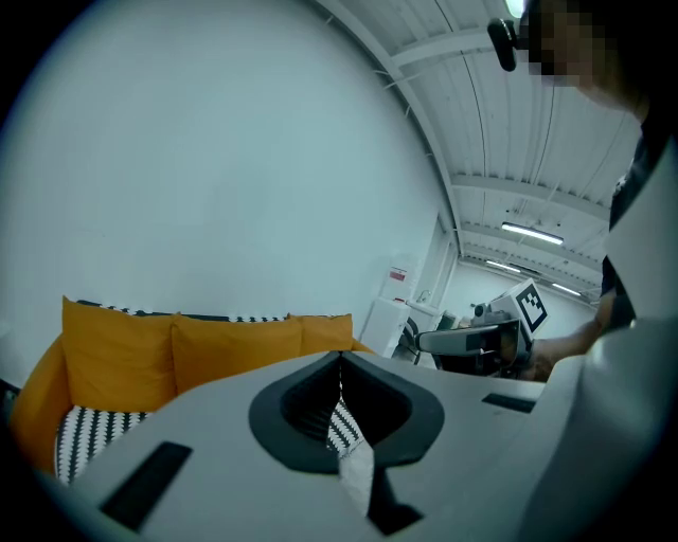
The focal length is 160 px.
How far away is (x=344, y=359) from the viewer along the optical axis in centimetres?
9.8

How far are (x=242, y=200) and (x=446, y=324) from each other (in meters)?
3.933

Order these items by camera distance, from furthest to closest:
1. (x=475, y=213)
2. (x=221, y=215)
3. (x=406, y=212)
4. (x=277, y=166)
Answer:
(x=475, y=213) > (x=406, y=212) > (x=277, y=166) > (x=221, y=215)

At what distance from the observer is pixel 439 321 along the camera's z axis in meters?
2.343

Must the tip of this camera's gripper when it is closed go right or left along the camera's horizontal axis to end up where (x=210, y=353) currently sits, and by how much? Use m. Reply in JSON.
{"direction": "left", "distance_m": 0.442}

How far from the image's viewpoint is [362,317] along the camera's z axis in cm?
151.1

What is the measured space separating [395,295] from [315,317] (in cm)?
89.1

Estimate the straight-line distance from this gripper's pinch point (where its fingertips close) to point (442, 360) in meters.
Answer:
0.167

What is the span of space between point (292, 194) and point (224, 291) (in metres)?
0.589

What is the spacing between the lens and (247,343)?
20.42 inches

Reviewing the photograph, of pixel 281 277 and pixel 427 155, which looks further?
pixel 427 155

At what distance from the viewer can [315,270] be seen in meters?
0.990

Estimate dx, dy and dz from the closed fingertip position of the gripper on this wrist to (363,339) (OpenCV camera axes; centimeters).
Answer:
(26.6, 63.2, 144.1)

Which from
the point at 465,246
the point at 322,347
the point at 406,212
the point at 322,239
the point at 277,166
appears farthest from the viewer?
the point at 465,246

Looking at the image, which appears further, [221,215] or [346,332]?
[346,332]

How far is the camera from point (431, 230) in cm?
228.4

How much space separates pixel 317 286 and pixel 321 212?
468mm

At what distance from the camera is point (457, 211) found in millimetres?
2621

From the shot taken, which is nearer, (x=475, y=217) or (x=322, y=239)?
(x=322, y=239)

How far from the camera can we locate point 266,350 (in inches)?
22.59

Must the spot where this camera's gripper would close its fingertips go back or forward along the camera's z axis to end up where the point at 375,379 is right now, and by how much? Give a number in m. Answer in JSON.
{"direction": "back", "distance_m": 0.042}

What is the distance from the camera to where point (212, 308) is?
629 mm

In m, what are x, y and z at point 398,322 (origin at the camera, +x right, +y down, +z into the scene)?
(0.568, 0.461, 1.382)

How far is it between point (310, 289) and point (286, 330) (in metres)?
0.367

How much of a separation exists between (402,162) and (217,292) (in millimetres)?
1813

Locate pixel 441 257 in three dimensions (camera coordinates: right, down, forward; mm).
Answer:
(2606, -370, 3581)

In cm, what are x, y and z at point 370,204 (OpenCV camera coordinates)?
(25.8, -52.9, 117.5)
